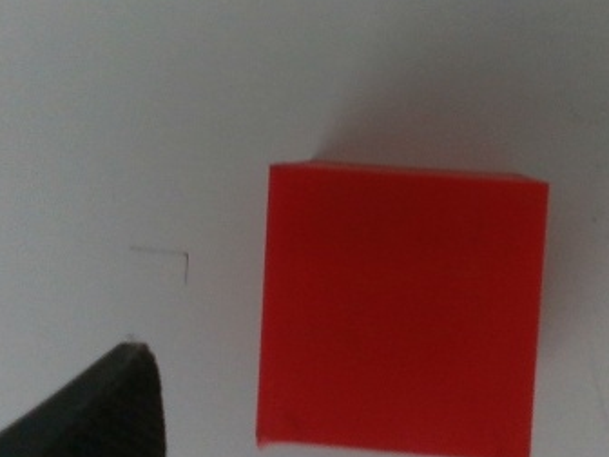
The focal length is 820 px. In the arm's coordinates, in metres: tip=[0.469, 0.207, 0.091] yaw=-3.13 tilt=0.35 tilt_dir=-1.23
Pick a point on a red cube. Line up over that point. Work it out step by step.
Red cube: at (405, 247)
Where the gripper would land: (418, 368)
Error right in the image ≈ -0.003 m
Error up in the image ≈ 0.022 m
Image right, in the arm's axes = (cos(yaw), sin(yaw)) = (cos(-3.13), sin(-3.13)) = (-1.000, -0.012)
Image up, in the arm's axes = (-sin(yaw), cos(yaw)) = (0.012, -1.000)
Move = error right * image right + error up * image up = -0.003 * (-1.000, -0.012) + 0.022 * (0.012, -1.000) = (0.003, -0.022) m
New position = tip + move = (0.469, 0.207) + (0.003, -0.022) = (0.472, 0.185) m
Distance to move = sqrt(0.003^2 + (-0.022)^2) = 0.022 m
Lined up before the move (within 0.02 m)? 0.022 >= 0.02, so no
